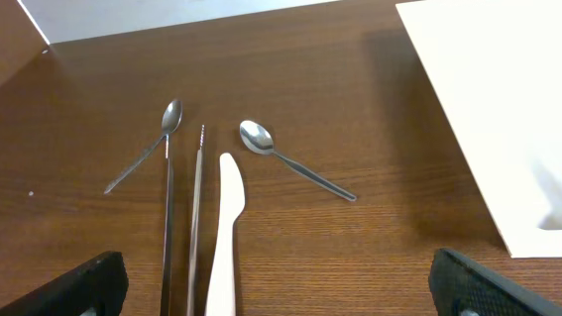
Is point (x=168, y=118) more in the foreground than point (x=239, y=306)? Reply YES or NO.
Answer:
NO.
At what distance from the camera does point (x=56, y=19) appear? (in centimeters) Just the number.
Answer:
62
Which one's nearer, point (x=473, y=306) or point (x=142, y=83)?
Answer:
point (x=473, y=306)
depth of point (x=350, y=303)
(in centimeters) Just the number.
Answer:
21
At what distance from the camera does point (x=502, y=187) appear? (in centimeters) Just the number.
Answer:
20
